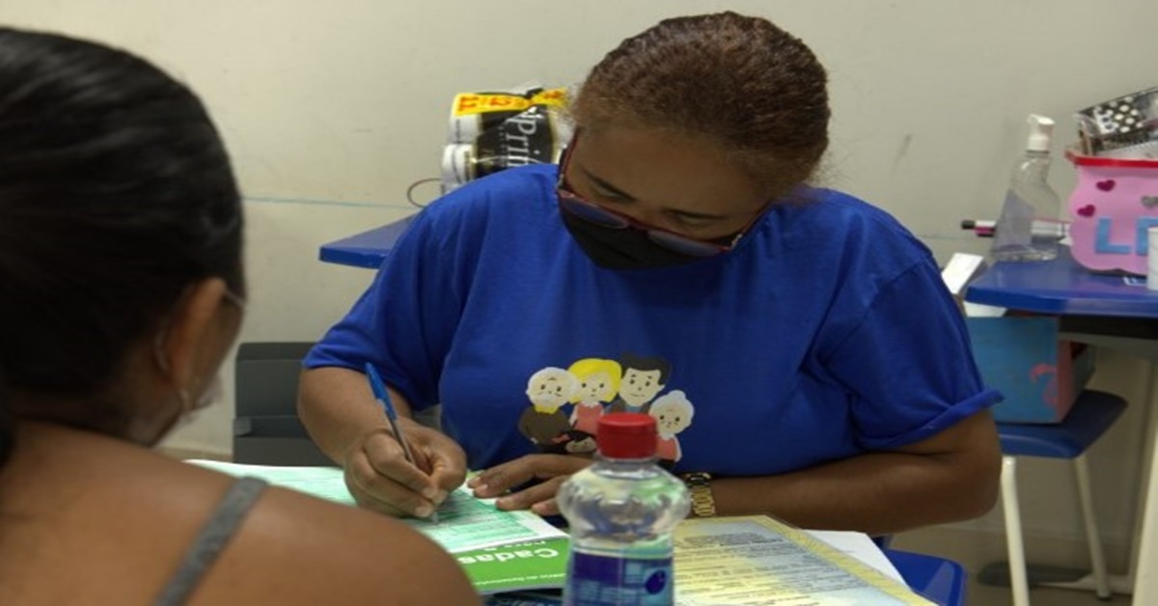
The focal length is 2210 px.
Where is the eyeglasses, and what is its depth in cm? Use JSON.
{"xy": [626, 220], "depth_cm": 165.0}
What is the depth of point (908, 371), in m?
1.683
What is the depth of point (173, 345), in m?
1.182
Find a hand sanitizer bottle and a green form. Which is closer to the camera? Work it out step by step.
Hand sanitizer bottle: at (1031, 203), depth: about 259.1 cm
Green form: at (454, 511), depth: about 158.7 cm
Comparison: 158.7 < 259.1
Answer: green form
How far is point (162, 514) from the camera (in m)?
1.141
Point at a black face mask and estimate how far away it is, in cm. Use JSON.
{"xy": [623, 246], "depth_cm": 166.1}
